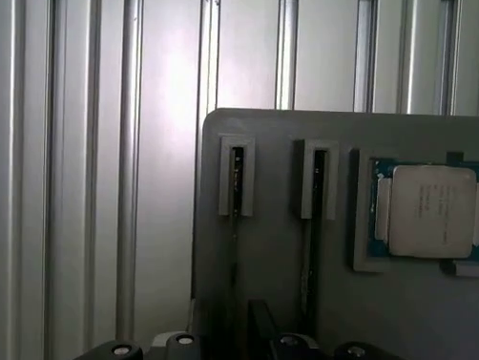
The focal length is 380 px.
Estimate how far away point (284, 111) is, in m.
0.185
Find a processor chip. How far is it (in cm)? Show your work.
Location: (432, 207)
Edges: (429, 256), (434, 165)
Span in the image = √((434 - 429)² + (256 - 165)²) = 91 px
Actual span ≈ 4.2 cm
Depth = focal length × actual span / span in the image = 380 × 4.2 / 91 = 17.5 cm
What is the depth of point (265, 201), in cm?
18.4
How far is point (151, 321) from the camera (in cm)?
19.0
